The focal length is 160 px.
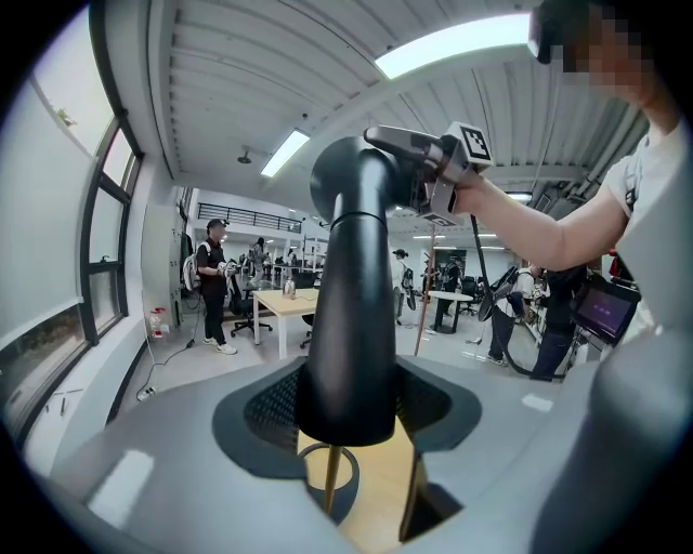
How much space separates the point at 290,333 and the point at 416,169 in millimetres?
2723

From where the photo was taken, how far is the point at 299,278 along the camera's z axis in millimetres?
3462

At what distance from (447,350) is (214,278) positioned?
135.80 inches

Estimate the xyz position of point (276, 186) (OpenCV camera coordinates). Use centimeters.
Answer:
(-149.7, -206.2, 324.6)

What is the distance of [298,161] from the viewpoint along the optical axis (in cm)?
234.5

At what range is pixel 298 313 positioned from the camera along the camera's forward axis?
1457 mm

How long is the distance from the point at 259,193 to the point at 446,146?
4.246 m

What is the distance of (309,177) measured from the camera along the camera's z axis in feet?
9.555

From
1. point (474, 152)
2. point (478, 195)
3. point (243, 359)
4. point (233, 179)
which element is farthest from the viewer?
point (233, 179)

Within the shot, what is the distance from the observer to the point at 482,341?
8.119ft

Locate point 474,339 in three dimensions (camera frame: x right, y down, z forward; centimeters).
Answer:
(255.6, 118.8, 258.6)

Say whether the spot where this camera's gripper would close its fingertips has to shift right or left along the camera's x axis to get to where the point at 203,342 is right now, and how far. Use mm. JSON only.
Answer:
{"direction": "left", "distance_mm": 1963}

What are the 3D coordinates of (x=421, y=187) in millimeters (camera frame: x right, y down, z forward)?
(119, -139, 218)

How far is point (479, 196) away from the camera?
0.643 feet

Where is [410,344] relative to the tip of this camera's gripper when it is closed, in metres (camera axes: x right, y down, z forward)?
(1.083, 1.023, 2.332)

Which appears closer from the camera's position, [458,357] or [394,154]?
[394,154]

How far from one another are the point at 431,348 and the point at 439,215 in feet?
8.884

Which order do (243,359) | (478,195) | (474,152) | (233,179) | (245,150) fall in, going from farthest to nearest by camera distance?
(233,179), (245,150), (243,359), (478,195), (474,152)

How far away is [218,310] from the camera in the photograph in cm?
179.5

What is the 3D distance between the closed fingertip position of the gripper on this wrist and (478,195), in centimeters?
28.5

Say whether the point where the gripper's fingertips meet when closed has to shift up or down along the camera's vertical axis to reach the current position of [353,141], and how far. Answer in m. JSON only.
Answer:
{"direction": "up", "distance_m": 0.248}

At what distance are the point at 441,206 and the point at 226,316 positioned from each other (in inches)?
136.65

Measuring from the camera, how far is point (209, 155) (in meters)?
1.859

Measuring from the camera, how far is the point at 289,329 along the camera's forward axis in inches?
105.59

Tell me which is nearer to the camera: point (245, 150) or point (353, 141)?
point (353, 141)

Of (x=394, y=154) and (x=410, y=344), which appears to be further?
(x=410, y=344)

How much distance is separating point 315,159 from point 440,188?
283.5 centimetres
